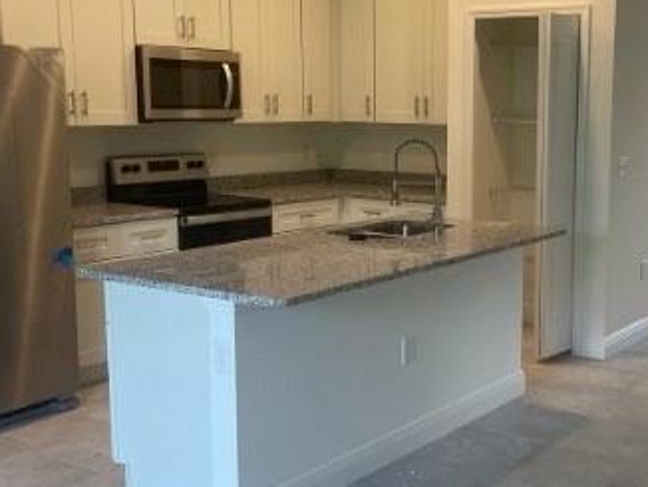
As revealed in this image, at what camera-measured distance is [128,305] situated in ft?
11.5

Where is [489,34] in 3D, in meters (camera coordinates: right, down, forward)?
(0.96, -1.22, 5.49)

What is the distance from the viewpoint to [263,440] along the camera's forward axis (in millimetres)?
3307

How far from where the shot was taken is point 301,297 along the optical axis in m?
2.95

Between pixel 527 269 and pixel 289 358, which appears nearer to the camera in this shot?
pixel 289 358

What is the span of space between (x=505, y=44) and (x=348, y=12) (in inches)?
48.9

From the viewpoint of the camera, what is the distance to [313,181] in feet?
22.5

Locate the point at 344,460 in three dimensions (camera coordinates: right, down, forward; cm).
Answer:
(8, 82, 365)

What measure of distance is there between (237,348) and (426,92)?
332cm

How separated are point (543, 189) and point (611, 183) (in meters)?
0.42

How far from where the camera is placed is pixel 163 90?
5331 mm

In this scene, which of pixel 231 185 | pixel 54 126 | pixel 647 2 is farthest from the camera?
pixel 231 185

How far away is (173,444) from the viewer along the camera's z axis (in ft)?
11.4

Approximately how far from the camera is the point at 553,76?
5005 mm

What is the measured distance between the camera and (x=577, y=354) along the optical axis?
17.7ft

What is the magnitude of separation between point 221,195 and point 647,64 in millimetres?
2664

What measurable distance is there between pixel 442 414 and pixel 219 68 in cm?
252

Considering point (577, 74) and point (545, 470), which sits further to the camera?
point (577, 74)

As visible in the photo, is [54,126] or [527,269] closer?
[54,126]

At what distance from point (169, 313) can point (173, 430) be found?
43 centimetres

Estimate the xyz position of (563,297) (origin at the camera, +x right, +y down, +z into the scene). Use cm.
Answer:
(135, 30, 528)

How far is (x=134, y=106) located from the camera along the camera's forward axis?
5278 mm

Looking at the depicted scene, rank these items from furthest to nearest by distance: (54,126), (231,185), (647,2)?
(231,185) > (647,2) > (54,126)
